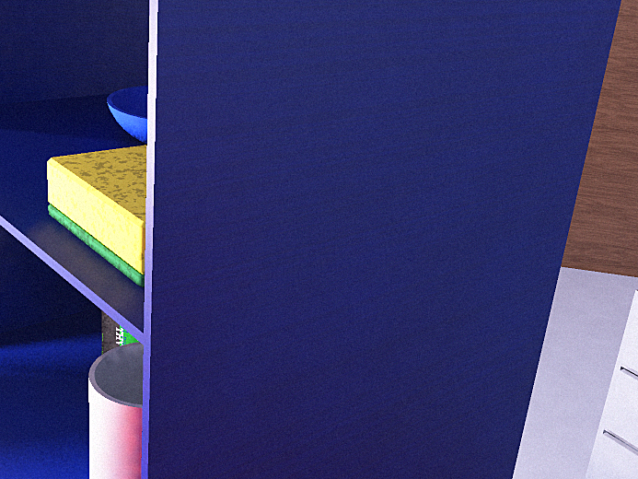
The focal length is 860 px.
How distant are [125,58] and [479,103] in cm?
34.9

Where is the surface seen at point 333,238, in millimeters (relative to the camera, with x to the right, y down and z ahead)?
(7, -1, 391)

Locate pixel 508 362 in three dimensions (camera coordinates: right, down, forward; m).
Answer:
(0.120, 0.078, 0.543)

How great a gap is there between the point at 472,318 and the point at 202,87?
24.6cm

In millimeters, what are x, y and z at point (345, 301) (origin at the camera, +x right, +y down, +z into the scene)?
(13, 30, 413)

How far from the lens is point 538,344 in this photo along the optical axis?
561 millimetres

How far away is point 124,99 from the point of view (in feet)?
1.916

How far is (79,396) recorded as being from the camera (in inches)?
24.44

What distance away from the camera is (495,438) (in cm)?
56.8

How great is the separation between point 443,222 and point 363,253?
2.24 inches

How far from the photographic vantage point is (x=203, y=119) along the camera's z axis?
12.55 inches

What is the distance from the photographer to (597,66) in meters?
0.487

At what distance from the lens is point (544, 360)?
2.758m

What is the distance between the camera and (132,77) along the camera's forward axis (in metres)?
0.687

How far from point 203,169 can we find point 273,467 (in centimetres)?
16.9

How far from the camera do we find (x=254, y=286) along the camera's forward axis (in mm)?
368
